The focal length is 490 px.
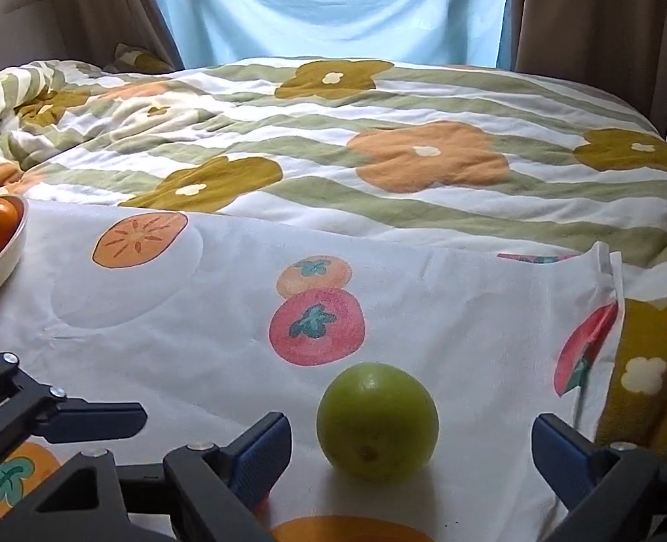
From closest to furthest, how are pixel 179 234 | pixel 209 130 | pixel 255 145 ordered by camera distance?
pixel 179 234
pixel 255 145
pixel 209 130

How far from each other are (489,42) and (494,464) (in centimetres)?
147.5

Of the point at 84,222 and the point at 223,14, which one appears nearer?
the point at 84,222

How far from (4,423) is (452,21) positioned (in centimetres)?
155.5

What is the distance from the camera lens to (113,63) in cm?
165.9

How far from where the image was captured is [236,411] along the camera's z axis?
244mm

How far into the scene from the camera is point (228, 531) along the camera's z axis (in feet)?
0.211

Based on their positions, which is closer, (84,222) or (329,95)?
(84,222)

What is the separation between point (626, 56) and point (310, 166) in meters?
0.978

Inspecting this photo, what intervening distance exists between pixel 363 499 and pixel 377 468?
2.6cm

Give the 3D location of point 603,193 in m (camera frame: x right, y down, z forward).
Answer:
(0.408, -0.126, 0.660)

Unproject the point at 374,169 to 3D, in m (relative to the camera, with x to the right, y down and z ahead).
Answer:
(0.064, -0.167, 0.788)

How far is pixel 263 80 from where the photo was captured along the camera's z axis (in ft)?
4.009

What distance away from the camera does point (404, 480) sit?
20.3cm

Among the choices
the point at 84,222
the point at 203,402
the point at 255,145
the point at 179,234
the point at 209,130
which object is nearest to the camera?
the point at 203,402

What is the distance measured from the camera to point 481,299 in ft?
0.941

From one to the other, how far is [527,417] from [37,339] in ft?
1.055

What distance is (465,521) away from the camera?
0.183 metres

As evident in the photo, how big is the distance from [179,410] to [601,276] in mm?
253

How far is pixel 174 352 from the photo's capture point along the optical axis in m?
0.281

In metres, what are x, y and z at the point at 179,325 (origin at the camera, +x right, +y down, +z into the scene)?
(-0.098, 0.033, 0.298)

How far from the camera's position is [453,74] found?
106.2 centimetres
